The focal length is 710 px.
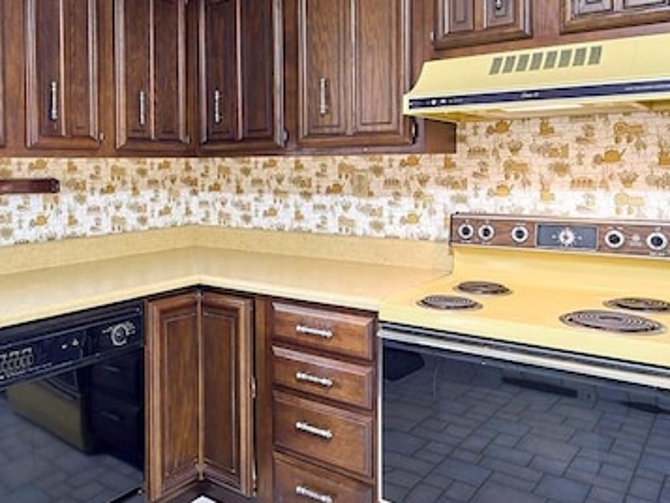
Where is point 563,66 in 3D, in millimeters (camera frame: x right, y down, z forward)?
(661, -536, 2207)

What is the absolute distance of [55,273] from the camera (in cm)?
273

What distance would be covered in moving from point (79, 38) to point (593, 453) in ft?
7.33

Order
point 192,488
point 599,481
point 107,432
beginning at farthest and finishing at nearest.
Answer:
point 192,488
point 107,432
point 599,481

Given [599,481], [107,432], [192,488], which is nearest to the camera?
[599,481]

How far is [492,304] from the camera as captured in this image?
2.24 m

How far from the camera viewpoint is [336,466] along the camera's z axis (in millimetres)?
2405

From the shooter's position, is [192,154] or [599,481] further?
[192,154]

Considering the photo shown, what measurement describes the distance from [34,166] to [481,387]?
1982mm

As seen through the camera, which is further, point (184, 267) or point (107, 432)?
point (184, 267)

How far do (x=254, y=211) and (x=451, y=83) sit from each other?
53.2 inches

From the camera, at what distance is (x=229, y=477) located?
270 centimetres

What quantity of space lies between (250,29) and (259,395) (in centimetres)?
154

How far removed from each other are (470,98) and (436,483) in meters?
1.17

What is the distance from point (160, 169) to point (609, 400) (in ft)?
7.74

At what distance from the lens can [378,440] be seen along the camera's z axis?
230cm

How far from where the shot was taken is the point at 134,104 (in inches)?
114

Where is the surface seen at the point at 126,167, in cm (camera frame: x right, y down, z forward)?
(-97, -39, 326)

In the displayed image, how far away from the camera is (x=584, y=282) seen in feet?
8.27

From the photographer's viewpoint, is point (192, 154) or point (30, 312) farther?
point (192, 154)

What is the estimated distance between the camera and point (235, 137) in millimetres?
3118

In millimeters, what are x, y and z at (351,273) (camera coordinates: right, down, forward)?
(60, 86, 2776)

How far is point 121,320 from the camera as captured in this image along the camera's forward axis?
237cm
